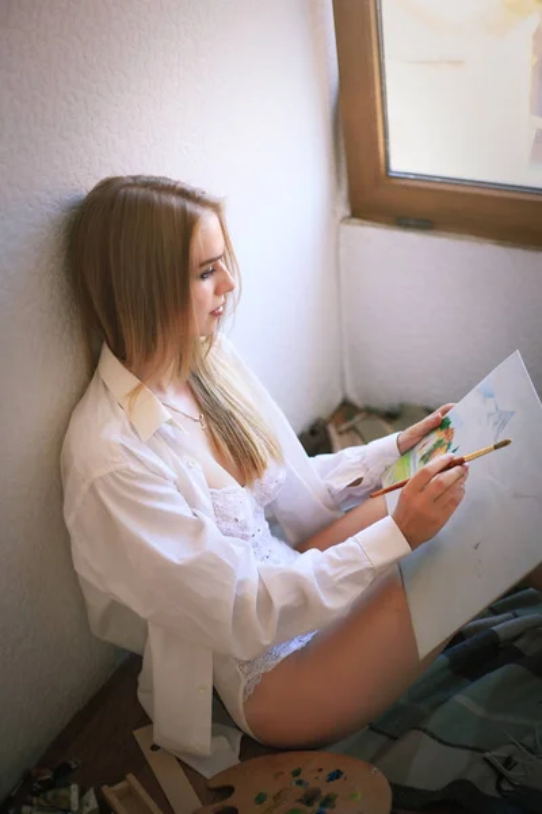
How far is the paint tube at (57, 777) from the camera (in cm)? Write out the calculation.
Edges: (30, 780), (77, 769)
Actual span: about 7.6 cm
Span in the image = sqrt((77 - 30)^2 + (780 - 769)^2) = 48 px
Focal length: about 840 px
Depth = focal length * actual span / span in the image = 840 * 7.6 / 48 = 133.0 cm
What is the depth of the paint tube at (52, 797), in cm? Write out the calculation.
Edges: (32, 799), (79, 798)
Actual span: about 7.3 cm
Span in the image = sqrt((79 - 32)^2 + (799 - 798)^2) = 47 px
Depth = focal length * actual span / span in the image = 840 * 7.3 / 47 = 130.5 cm
